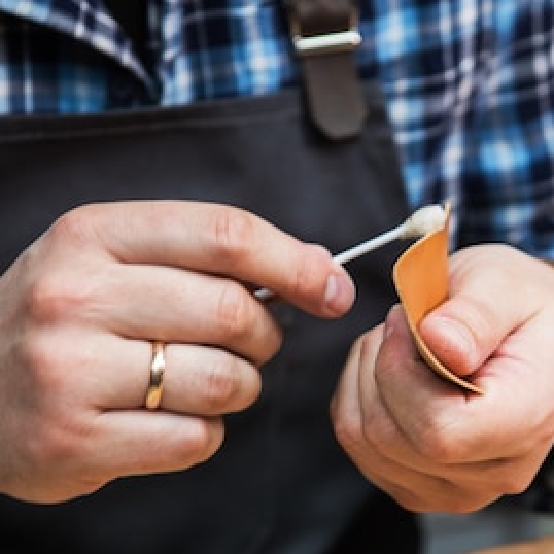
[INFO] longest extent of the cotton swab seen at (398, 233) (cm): 6.9
